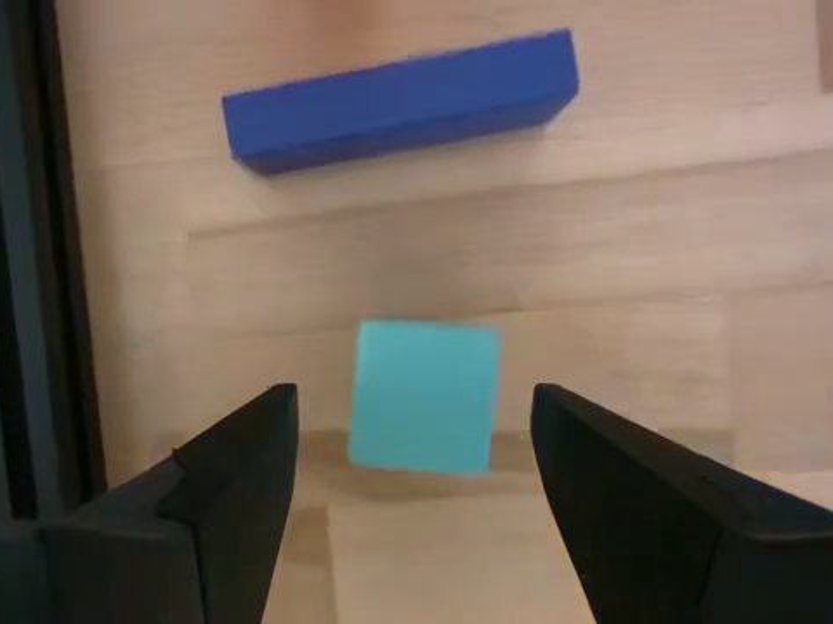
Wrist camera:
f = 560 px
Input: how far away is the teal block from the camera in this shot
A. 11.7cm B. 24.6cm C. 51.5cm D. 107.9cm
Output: A. 11.7cm
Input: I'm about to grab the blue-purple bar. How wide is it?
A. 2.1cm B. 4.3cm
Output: A. 2.1cm
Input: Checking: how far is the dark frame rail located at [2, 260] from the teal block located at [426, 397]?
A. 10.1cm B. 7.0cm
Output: A. 10.1cm
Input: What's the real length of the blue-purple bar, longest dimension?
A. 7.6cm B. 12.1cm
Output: A. 7.6cm
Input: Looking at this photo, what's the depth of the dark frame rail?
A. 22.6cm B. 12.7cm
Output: B. 12.7cm
